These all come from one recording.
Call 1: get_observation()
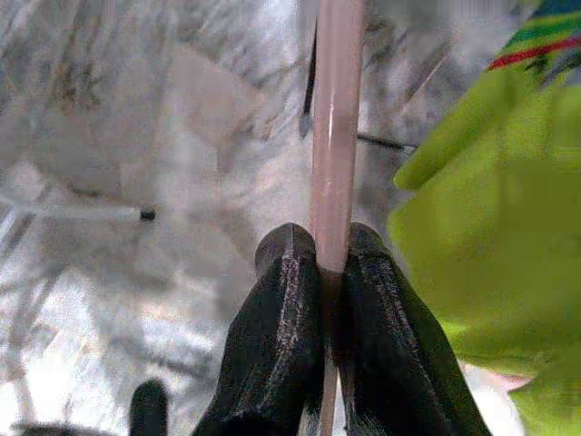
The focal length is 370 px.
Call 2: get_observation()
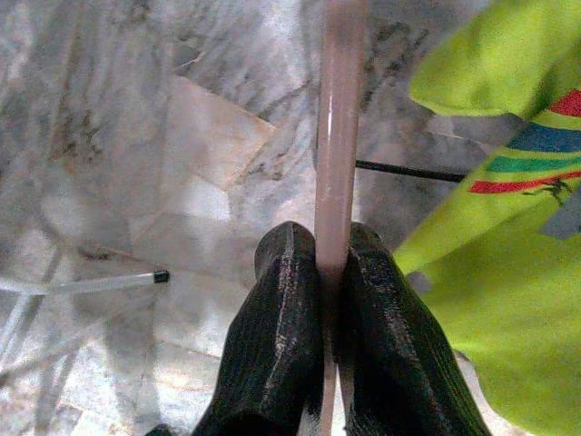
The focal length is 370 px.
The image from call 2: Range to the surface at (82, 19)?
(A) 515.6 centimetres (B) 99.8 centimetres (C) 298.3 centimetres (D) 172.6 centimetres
(B) 99.8 centimetres
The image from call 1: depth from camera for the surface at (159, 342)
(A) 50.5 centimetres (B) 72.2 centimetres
(B) 72.2 centimetres
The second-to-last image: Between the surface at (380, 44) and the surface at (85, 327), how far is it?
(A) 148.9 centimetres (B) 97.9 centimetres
(B) 97.9 centimetres
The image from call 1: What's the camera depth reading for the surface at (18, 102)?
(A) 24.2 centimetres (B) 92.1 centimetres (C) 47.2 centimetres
(B) 92.1 centimetres
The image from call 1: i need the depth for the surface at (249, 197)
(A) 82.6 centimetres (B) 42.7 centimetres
(A) 82.6 centimetres
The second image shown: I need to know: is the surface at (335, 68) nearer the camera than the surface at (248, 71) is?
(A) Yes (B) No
(A) Yes
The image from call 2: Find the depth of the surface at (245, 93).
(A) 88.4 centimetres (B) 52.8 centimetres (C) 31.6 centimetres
(A) 88.4 centimetres
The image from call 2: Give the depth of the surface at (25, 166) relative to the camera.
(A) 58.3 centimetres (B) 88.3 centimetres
(B) 88.3 centimetres
